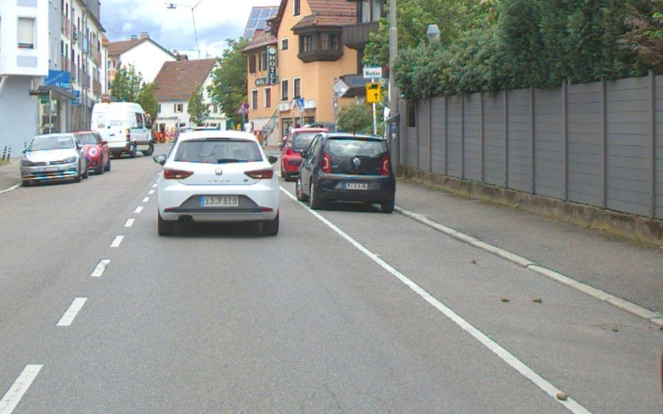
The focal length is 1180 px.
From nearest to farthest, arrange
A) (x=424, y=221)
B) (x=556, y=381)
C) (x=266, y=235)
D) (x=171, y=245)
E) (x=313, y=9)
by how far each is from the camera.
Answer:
(x=556, y=381), (x=171, y=245), (x=266, y=235), (x=424, y=221), (x=313, y=9)

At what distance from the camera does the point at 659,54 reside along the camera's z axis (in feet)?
51.1

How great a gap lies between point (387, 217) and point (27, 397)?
48.3 ft

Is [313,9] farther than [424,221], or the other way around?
[313,9]

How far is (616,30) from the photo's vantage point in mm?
16620

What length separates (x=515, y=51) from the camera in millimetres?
20453

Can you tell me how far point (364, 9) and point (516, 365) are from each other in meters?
63.0

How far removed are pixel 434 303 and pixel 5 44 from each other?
1896 inches

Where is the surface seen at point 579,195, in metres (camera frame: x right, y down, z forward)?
(3.93, -0.18, 18.96)

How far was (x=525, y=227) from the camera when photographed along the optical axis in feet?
60.7

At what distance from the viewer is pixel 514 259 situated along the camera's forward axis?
49.5 ft

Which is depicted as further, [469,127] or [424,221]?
[469,127]

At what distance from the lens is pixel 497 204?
23.1m

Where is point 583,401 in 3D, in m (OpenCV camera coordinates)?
(1.47, 1.08, 7.07)

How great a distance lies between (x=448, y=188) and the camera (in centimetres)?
2793

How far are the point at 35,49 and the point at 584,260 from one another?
46222 millimetres

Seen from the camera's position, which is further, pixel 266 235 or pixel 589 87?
pixel 589 87

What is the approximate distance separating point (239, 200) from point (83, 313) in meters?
6.12

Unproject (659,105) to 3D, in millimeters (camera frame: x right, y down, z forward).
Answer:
(4305, -1285, 15679)

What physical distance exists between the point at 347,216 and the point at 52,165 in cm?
1529

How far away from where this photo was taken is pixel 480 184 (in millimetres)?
24813

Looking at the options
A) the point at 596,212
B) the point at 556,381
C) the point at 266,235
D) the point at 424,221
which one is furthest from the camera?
the point at 424,221

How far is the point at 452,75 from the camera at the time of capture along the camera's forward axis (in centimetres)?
2646
